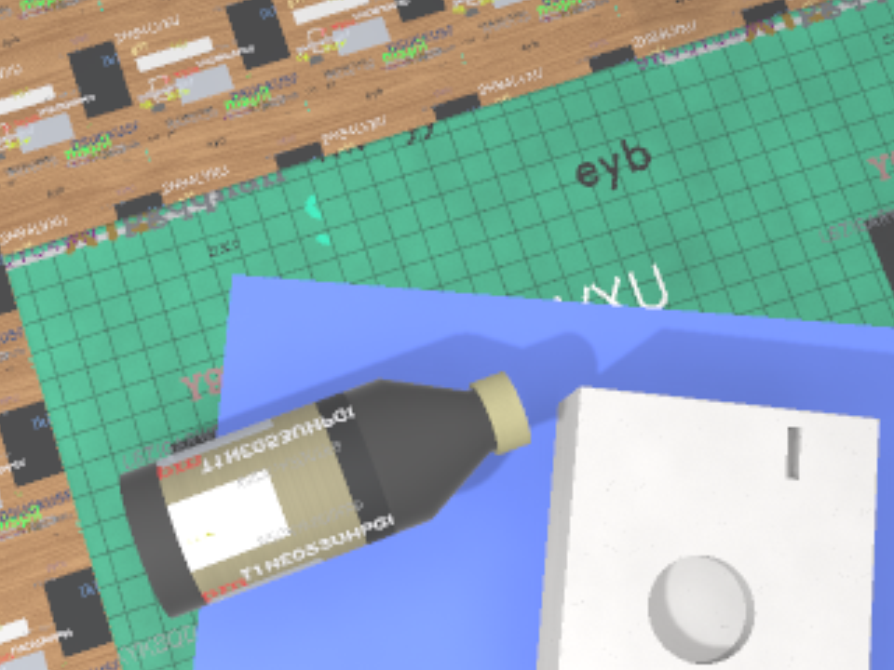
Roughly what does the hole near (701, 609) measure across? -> 39 mm
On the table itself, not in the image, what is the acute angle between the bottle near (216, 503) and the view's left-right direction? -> 21 deg
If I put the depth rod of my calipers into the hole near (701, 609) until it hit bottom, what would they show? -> 11 mm
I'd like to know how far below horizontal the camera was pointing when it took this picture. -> 78 deg
